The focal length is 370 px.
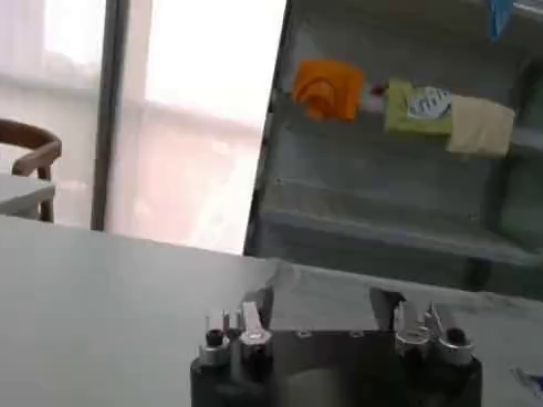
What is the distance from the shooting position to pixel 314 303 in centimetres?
42.3

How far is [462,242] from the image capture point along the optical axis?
1.075 meters

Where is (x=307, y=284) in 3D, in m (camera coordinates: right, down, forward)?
(0.048, 0.105, 0.469)

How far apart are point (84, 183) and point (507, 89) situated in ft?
6.003

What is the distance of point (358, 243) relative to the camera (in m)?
1.434

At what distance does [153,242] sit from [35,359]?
0.246 metres

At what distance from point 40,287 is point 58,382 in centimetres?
14.0

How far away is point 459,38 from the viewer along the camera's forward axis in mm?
1301

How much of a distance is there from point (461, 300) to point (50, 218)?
141.3 centimetres

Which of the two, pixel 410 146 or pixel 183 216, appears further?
pixel 183 216

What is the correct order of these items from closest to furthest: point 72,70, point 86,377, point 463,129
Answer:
1. point 86,377
2. point 463,129
3. point 72,70

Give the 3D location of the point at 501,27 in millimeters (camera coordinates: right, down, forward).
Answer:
(635, -487, 956)

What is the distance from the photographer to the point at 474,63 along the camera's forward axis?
1339 mm

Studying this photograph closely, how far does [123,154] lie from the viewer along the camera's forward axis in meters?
1.659

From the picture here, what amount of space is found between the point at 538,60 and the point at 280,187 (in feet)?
3.507

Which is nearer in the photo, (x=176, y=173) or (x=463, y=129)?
(x=463, y=129)

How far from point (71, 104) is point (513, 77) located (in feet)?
5.998

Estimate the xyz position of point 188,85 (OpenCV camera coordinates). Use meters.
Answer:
(-0.345, -0.494, 1.572)

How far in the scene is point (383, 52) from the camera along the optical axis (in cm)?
134.3

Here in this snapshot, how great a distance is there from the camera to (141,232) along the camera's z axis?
5.653 ft

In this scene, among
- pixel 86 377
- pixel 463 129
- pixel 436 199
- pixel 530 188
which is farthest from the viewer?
pixel 436 199

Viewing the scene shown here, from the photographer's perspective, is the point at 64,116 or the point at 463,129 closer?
the point at 463,129

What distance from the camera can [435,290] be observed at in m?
0.525
